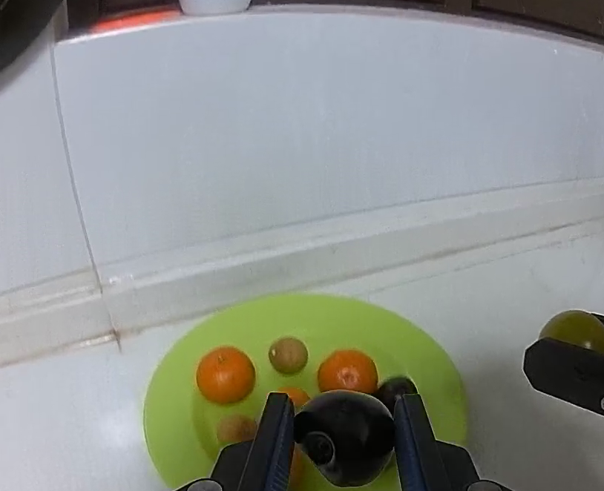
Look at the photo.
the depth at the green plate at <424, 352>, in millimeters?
324 millimetres
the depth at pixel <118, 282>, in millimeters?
366 millimetres
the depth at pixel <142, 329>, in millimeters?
380 millimetres
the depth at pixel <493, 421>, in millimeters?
285 millimetres
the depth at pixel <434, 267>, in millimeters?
458 millimetres
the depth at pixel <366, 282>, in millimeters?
436 millimetres
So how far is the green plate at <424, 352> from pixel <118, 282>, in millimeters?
256 millimetres
